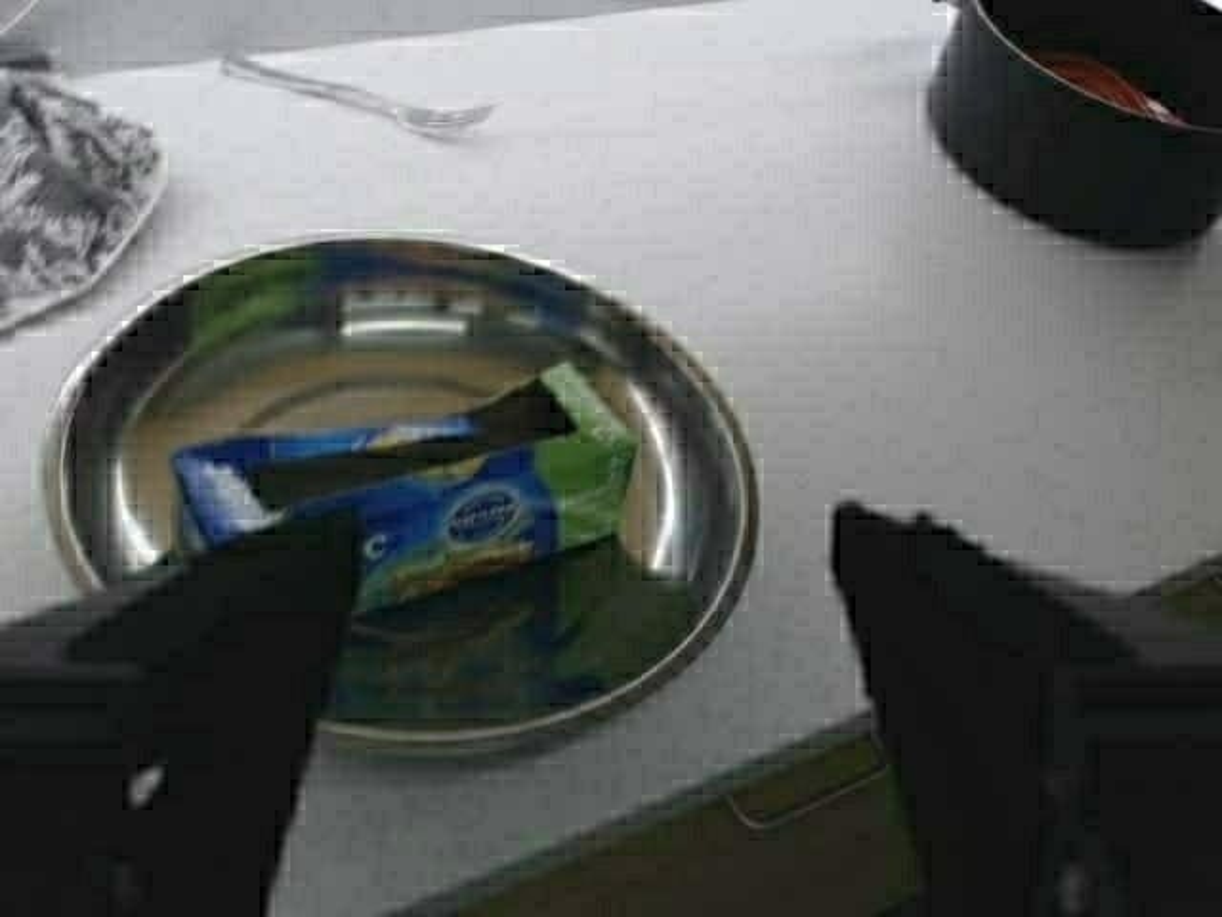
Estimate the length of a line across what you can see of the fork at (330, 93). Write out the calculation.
True size ≈ 14.2 cm
Endpoints: (225, 73), (478, 123)
Apparent size = √((478 - 225)² + (123 - 73)²) = 258 px
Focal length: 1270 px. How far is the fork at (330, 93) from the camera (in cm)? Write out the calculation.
Distance from the camera = focal length × true size / apparent size = 1270 × 14.2 / 258 = 69.9 cm
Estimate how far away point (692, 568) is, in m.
0.548
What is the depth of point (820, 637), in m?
0.543
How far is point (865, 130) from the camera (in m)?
0.808
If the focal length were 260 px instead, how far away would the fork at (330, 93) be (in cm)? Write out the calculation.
Distance from the camera = focal length × true size / apparent size = 260 × 14.2 / 258 = 14.3 cm
